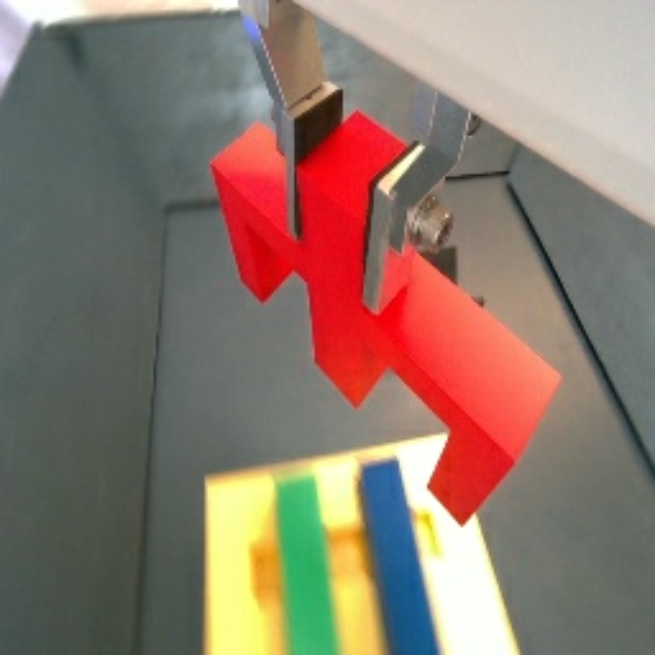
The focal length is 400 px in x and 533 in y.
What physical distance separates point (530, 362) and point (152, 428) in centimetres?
40.3

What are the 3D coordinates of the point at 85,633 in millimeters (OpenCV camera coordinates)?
(-186, 181, 315)

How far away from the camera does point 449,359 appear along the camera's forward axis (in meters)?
0.14

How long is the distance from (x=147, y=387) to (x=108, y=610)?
17.3cm

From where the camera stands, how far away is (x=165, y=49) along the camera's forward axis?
575 millimetres

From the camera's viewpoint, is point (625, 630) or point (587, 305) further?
point (587, 305)

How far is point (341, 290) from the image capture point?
0.16 metres

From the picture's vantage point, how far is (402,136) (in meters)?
0.62

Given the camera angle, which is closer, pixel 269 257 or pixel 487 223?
pixel 269 257

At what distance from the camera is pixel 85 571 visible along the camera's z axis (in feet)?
1.08

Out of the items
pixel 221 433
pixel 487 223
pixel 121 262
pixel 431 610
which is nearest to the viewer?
pixel 431 610

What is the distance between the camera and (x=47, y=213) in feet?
1.41

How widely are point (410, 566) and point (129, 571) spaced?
0.25 m

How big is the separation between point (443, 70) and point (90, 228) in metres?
0.50

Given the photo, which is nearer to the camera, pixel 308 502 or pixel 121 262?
pixel 308 502

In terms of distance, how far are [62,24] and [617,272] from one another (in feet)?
2.59

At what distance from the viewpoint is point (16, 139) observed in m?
0.43

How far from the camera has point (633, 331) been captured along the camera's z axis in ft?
1.55

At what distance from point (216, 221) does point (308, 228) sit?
0.47 m

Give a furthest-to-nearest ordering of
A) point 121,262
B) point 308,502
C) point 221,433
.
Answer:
point 121,262 > point 221,433 > point 308,502

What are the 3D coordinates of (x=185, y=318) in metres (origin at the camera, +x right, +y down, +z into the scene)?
(-0.171, -0.011, 0.511)

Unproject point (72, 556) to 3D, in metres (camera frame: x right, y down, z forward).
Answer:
(-0.204, 0.140, 0.327)

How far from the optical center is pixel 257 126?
0.672 feet
